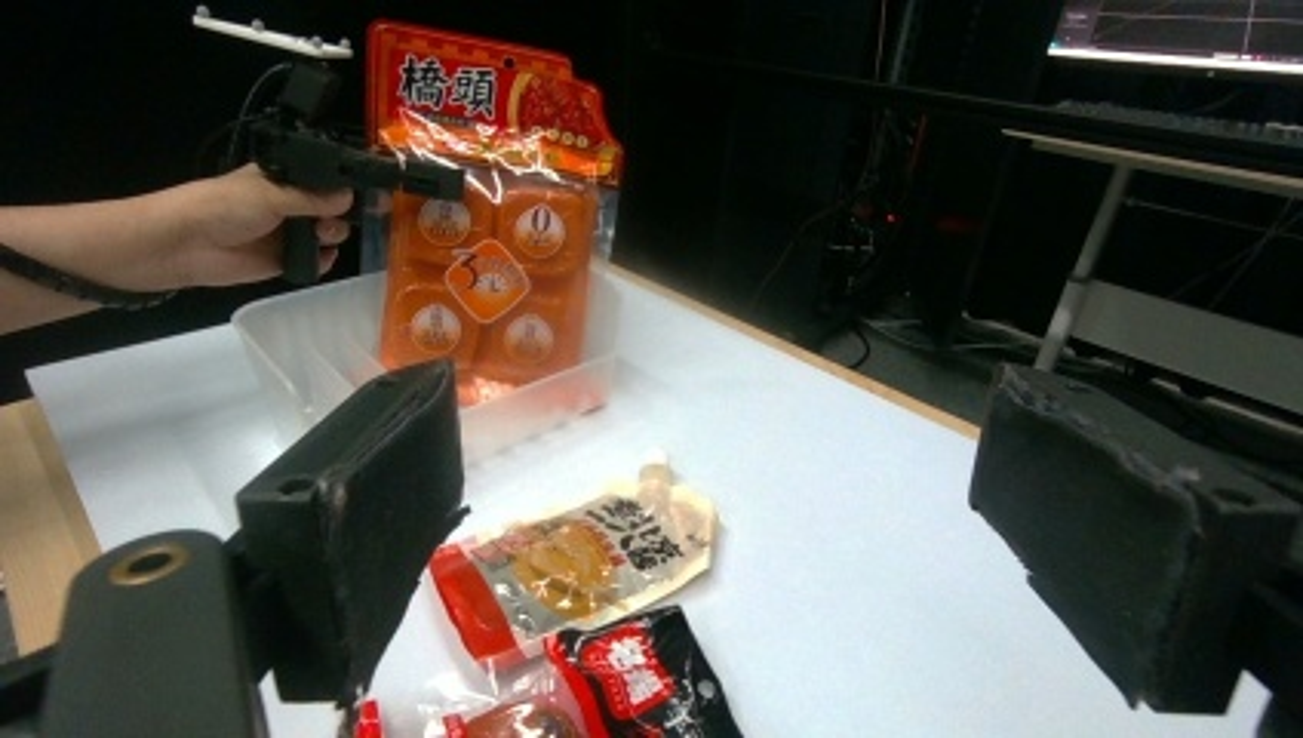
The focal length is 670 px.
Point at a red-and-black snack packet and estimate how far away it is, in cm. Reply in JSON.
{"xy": [634, 668], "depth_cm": 30.4}
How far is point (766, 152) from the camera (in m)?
1.609
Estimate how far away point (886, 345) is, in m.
2.000
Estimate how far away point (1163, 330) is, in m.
1.452
